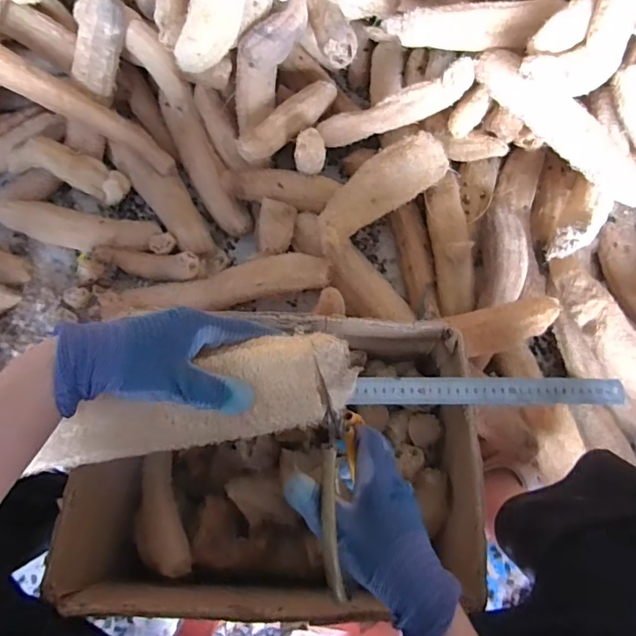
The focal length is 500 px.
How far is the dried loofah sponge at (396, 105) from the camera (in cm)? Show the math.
Opposite edges: (323, 142), (475, 74)
True size ≈ 29.7 cm
Size in pixels = sqrt((475 - 323)^2 + (142 - 74)^2) = 167 px
Depth = focal length * true size / size in pixels = 500 * 29.7 / 167 = 88.9 cm
